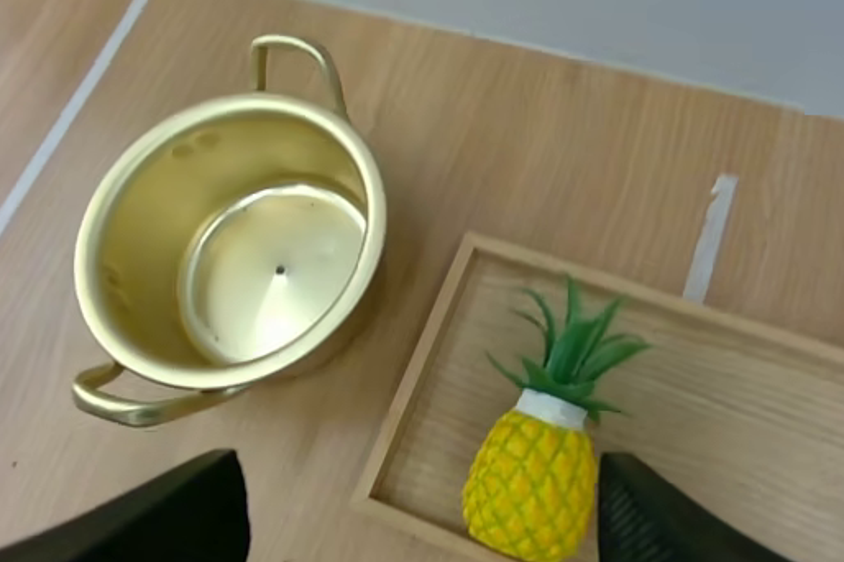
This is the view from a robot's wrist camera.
Query: width of the golden pot, in mm? No need to be exact. Tell me briefly.
Result: The true width of the golden pot is 164 millimeters.
Query: Which is farther from the spot the photo was taken from, the pineapple or the golden pot? Use a full sentence.
Result: Given the pineapple and the golden pot, the farther one from the lens is the golden pot.
